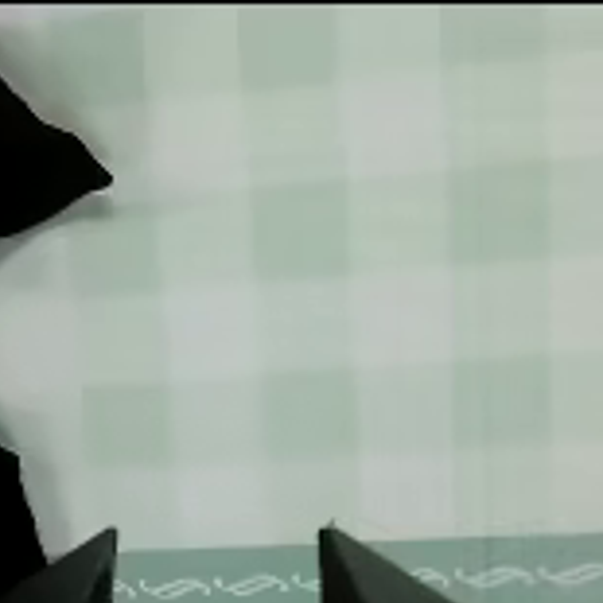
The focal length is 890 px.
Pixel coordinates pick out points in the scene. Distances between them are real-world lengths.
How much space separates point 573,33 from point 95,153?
0.647 ft

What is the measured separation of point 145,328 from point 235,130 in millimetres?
93

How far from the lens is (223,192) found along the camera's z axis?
38.2cm

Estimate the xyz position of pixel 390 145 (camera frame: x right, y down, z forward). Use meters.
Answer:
(0.036, -0.063, 0.377)

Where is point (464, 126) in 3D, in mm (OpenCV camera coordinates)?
(65, -70, 375)

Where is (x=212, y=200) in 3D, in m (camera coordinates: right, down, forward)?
(-0.038, -0.043, 0.383)

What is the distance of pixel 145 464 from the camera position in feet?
1.308

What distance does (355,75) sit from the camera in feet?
1.230

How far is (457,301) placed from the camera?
38.3cm

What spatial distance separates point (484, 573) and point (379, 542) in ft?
0.158

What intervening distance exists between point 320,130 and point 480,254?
0.084 metres

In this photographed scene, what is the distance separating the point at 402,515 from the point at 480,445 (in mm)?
46

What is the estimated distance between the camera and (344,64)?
1.228 feet

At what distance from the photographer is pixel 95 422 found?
0.397m

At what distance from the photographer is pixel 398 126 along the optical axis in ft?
1.234

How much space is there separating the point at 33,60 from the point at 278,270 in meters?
0.136

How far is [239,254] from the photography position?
385 mm

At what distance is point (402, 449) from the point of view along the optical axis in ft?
1.287
